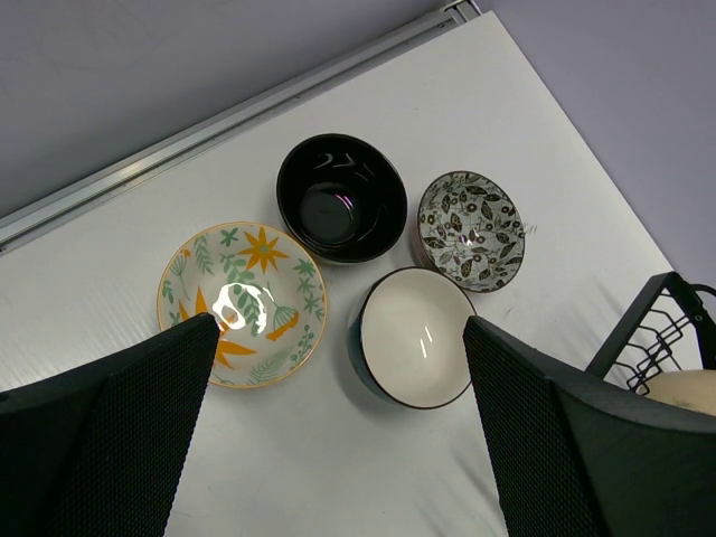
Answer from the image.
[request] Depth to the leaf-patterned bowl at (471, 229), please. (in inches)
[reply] Roughly 17.9 inches
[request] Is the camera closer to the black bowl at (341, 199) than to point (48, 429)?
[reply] No
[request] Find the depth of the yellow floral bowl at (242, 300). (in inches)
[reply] Roughly 14.1 inches
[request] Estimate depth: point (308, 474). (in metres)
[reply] Roughly 0.357 metres
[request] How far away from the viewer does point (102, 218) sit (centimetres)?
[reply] Roughly 34.7 centimetres
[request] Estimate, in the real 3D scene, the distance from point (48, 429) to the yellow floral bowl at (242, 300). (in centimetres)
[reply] Roughly 29.3 centimetres
